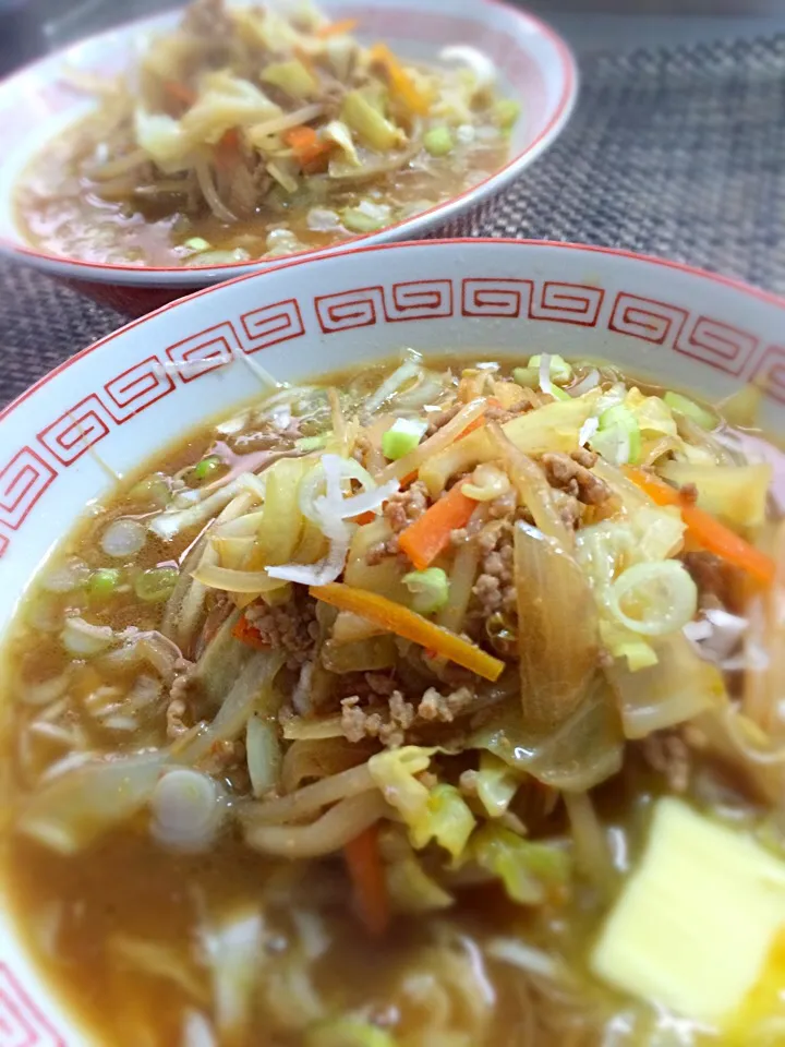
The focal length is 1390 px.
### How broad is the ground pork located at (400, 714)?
0.014 metres.

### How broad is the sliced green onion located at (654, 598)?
0.018 metres.

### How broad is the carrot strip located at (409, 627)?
0.005 metres.

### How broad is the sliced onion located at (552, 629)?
0.015 metres.

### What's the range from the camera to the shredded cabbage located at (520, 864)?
0.281 metres.

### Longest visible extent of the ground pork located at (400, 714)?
0.027 metres.

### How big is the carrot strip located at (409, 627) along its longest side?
0.041 metres.

